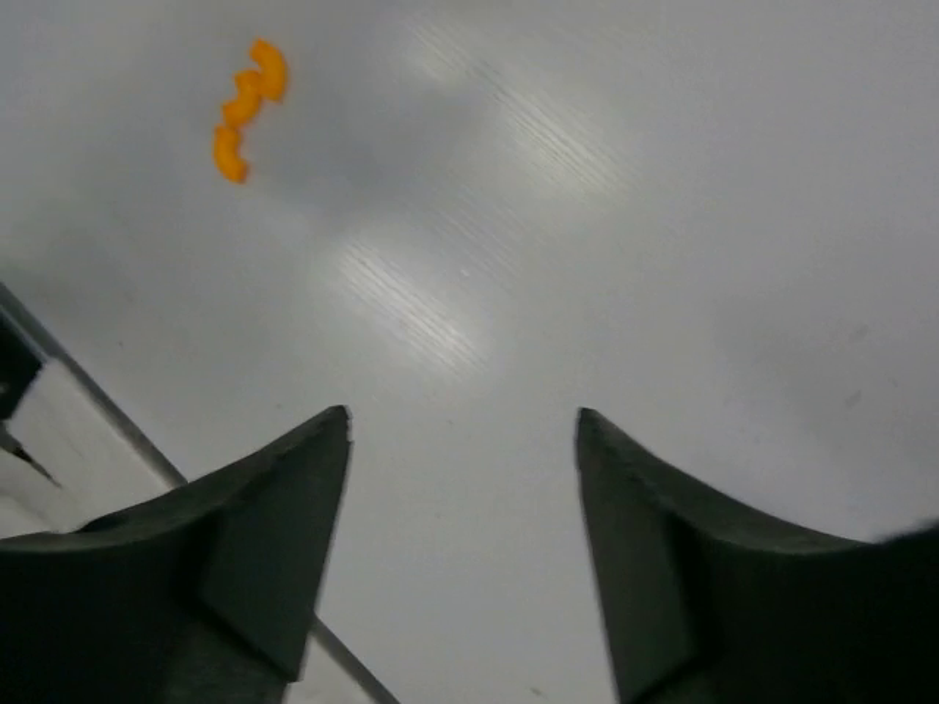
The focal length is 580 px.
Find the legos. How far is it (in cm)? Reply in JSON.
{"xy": [245, 106], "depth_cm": 41.2}
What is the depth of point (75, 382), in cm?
48.9
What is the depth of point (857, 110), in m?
0.30
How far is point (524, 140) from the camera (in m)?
0.36
